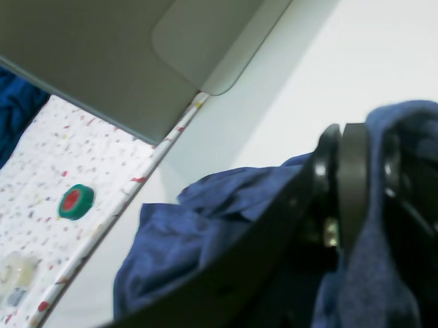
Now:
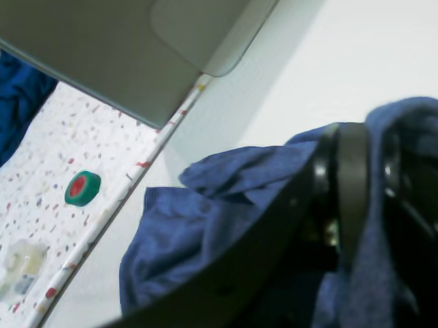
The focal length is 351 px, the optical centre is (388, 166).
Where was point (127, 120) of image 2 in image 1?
[123, 135]
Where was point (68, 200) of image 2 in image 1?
[61, 213]
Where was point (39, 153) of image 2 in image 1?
[31, 164]
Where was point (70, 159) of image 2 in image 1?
[63, 172]
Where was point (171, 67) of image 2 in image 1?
[169, 86]
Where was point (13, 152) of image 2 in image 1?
[5, 163]
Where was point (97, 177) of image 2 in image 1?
[91, 191]
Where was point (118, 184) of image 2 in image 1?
[113, 198]
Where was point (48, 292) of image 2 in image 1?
[41, 306]
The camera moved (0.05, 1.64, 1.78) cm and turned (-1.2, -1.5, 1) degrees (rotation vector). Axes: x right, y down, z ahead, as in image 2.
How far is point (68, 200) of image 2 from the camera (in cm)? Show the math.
Match in image 1: (61, 213)
Lens distortion: too large to triangulate
Depth by eye ≈ 48.3 cm
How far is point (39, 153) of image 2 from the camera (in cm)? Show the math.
Match in image 1: (31, 164)
Lens distortion: too large to triangulate
Depth by eye ≈ 58.2 cm
